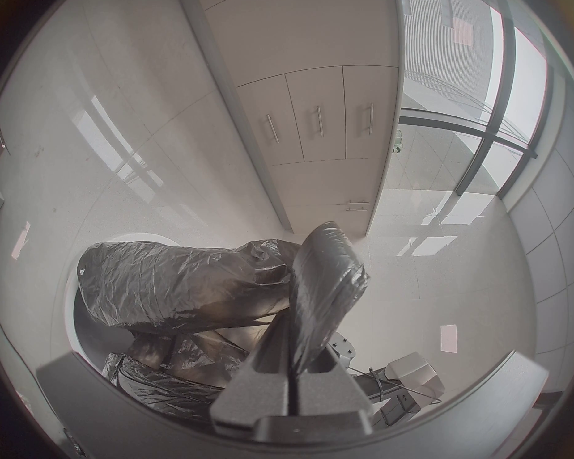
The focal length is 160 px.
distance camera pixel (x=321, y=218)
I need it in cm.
Approximately 125.6 cm.
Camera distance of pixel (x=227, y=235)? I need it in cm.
Approximately 73.3 cm.
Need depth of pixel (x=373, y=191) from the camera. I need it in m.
Approximately 0.922 m.
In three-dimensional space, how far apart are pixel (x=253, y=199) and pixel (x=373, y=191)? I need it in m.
Approximately 0.763 m.
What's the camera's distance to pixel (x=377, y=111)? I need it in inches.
Approximately 20.6 in.
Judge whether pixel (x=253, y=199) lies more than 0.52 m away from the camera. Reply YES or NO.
YES.
